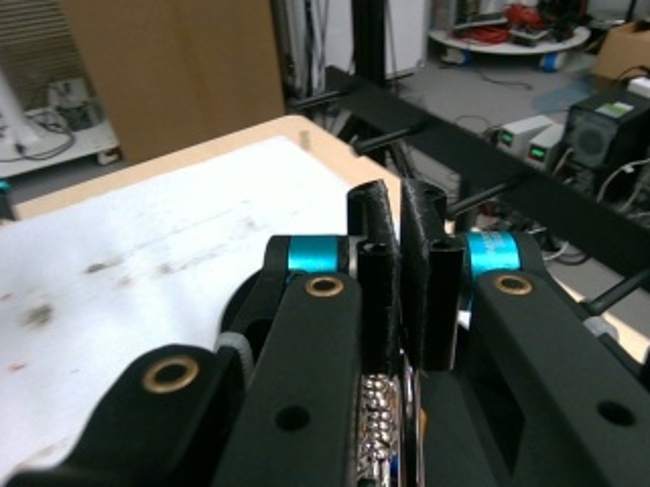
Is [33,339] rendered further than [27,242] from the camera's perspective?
No

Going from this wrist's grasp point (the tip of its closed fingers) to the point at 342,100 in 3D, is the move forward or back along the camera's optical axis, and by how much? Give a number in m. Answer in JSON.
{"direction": "forward", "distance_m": 0.172}

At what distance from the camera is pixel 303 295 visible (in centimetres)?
7.2

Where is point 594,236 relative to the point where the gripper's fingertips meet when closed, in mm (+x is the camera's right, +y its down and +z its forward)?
(91, -9, 58)

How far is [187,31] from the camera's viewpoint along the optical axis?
168.3 centimetres

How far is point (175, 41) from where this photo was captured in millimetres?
1685

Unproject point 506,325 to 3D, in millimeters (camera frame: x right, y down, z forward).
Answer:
(27, 12, 63)

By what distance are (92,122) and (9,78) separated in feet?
1.163

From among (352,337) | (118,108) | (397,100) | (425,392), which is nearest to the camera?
(352,337)

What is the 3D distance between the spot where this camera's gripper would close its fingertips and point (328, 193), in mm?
414

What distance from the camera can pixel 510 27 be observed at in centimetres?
243.5

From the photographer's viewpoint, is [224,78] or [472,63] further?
[472,63]

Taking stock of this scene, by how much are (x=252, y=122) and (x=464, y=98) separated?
1.085m

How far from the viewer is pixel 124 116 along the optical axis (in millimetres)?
1777

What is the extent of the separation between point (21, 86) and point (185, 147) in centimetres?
76.8

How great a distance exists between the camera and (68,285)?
44.0 centimetres

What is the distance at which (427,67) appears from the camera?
8.512ft

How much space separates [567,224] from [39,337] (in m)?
0.413

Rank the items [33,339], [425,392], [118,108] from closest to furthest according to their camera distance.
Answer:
[425,392]
[33,339]
[118,108]

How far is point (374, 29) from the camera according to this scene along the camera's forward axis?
4.115ft

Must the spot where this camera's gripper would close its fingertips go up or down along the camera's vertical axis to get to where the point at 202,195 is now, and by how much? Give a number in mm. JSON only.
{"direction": "up", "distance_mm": 64}

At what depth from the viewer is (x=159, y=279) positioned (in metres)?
0.434

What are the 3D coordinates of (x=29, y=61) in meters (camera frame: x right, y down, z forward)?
(-1.253, -0.775, 1.965)

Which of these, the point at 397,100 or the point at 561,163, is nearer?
the point at 397,100

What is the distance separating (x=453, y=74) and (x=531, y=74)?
430mm

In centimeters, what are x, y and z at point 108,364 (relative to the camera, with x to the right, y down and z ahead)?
(-17.1, 9.6, 36.3)

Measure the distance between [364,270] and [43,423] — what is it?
345mm
